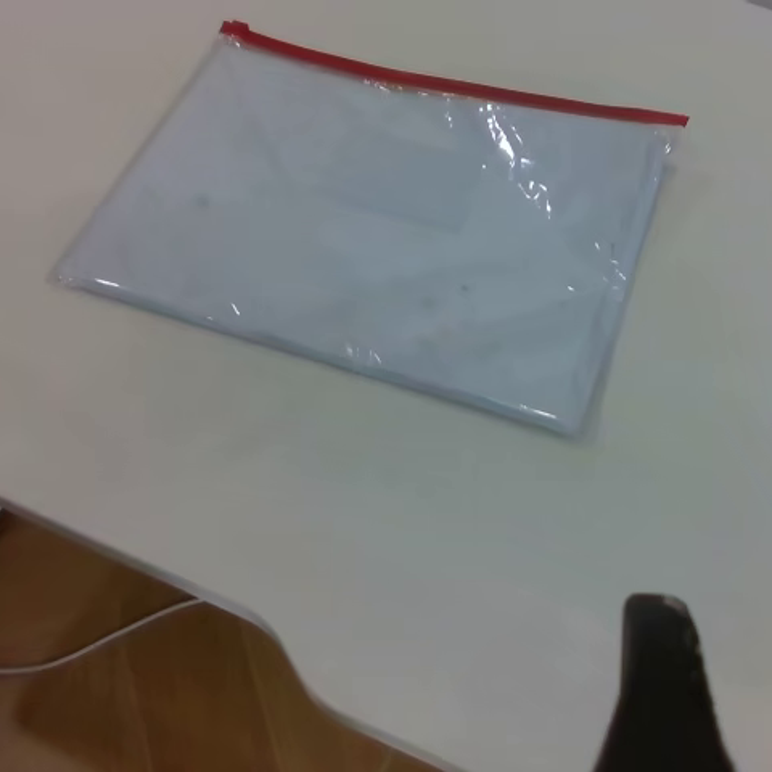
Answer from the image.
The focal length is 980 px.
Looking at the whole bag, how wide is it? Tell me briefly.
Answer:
Looks like 32 cm.
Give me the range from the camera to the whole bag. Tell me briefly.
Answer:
Close to 60 cm.
